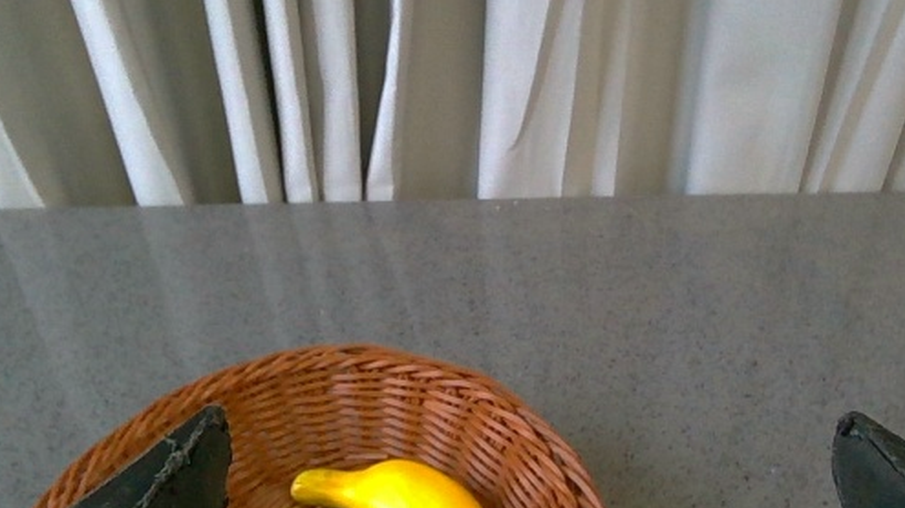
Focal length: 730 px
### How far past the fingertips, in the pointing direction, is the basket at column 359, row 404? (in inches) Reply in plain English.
8.4 inches ahead.

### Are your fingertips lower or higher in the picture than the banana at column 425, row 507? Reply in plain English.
The fingertips are higher in the picture.

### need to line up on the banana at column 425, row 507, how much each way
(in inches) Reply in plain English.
Slide 1.1 inches left and 7.1 inches down.

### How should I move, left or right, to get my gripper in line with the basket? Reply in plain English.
Left for the basket.

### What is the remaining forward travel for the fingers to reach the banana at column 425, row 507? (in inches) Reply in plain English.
About 5.8 inches, forward only.

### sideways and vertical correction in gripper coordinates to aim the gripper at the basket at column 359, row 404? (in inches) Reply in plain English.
It's 2.6 inches left and 7.1 inches down in the gripper's frame.

